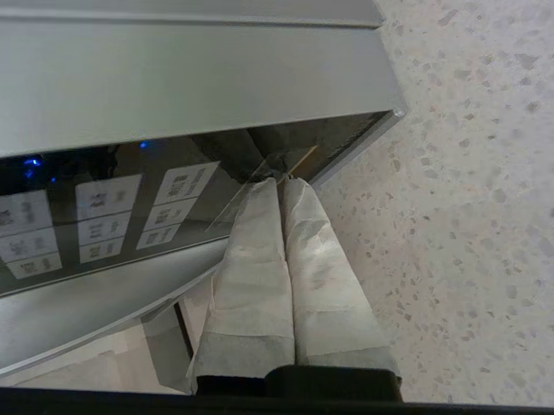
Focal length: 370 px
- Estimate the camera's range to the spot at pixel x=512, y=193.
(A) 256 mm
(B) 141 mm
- (B) 141 mm
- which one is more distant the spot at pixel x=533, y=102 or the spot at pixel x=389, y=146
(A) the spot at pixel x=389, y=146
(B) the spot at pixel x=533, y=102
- (A) the spot at pixel x=389, y=146
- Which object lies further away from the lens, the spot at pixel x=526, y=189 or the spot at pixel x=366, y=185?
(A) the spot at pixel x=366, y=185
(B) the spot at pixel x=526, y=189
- (A) the spot at pixel x=366, y=185
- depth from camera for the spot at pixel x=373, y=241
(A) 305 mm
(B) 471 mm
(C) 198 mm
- (C) 198 mm
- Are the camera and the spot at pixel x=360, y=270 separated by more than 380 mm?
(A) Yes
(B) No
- (B) No
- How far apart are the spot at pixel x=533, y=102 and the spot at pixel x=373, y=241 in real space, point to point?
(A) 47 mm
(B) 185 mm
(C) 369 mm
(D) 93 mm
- (D) 93 mm
